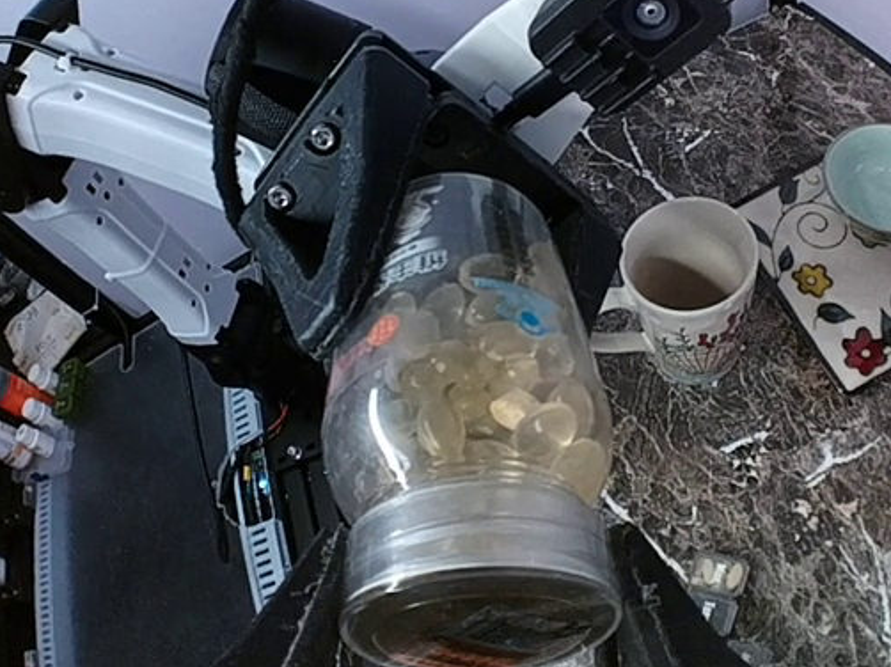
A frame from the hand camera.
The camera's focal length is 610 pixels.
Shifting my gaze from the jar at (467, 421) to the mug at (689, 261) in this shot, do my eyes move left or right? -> right
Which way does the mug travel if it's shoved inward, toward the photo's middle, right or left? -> left
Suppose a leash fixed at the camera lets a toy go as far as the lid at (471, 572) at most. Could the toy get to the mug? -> no
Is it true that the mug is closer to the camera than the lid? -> no
